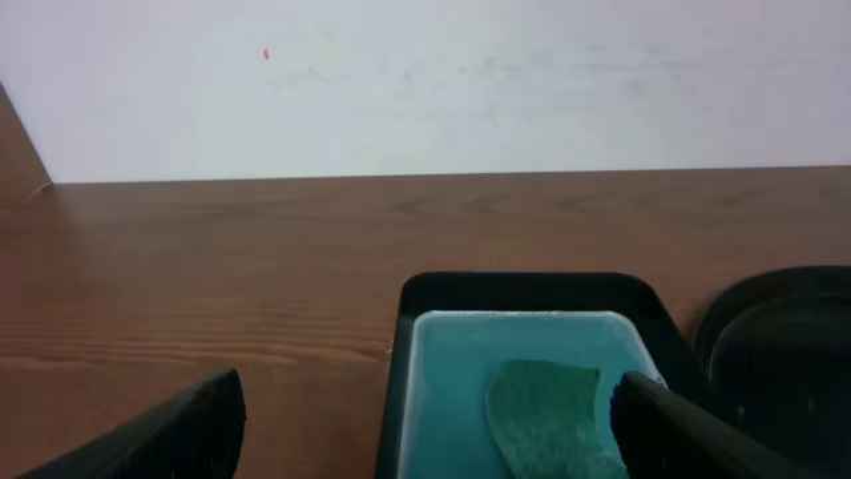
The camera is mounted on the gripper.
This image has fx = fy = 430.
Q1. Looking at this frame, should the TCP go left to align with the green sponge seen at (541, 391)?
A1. nope

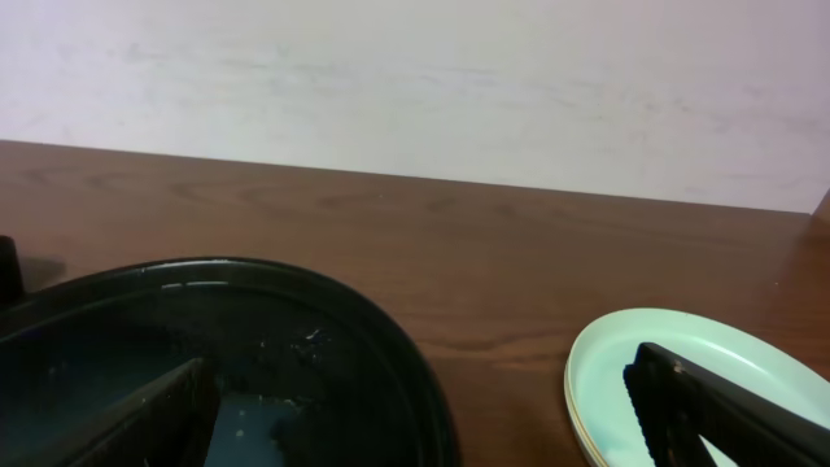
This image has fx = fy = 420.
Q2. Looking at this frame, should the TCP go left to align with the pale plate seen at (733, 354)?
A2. nope

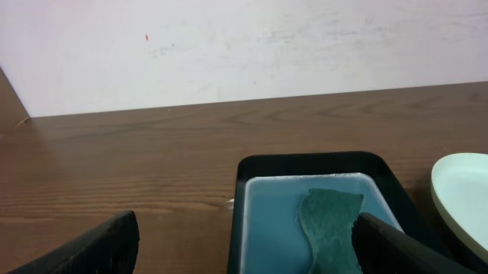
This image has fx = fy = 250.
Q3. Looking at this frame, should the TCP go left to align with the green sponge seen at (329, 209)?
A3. nope

